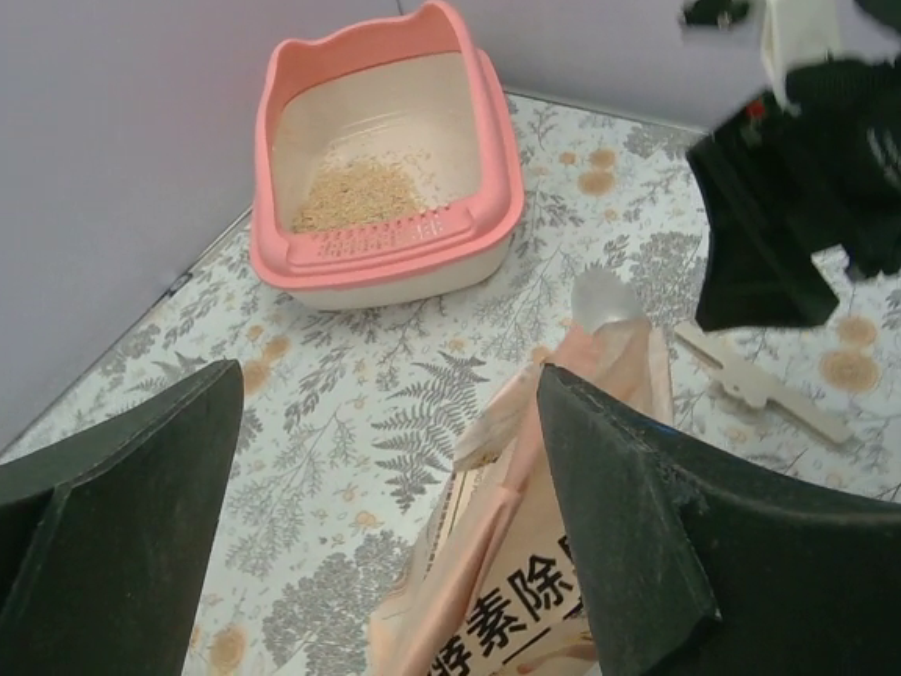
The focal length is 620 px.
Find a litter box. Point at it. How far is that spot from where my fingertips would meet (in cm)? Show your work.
Where the fingertips would meet: pixel (390, 380), depth ≈ 14.9 cm
Litter box: pixel (388, 104), depth ≈ 80.3 cm
Forward = object depth - fingertip depth = 80.3 - 14.9 = 65.4 cm
Right of the fingertips ≈ -0.8 cm
Down from the fingertips ≈ -28.3 cm
Distance = √(forward² + right² + down²) = √(65.4² + (-0.8)² + (-28.3)²) = 71.3 cm
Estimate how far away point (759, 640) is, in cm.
6.4
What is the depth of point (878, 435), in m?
0.448
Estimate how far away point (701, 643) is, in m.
0.073
